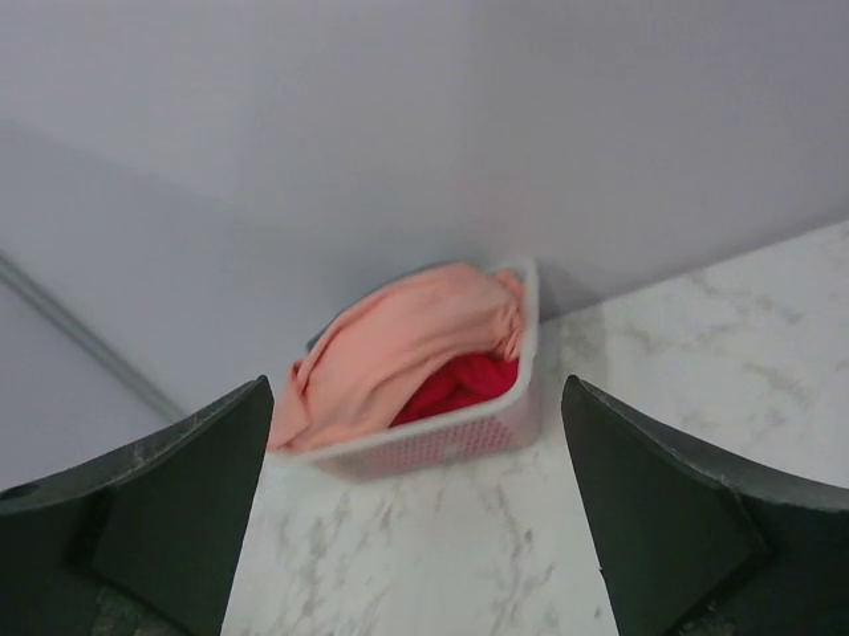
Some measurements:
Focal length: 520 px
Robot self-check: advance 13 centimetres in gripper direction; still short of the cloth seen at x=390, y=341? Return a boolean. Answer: True
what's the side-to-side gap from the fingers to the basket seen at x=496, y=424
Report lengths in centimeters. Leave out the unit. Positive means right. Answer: +7.6
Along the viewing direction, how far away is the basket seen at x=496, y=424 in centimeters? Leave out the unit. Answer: 50.8
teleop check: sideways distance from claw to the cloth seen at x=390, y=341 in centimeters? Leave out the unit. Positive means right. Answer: -2.8
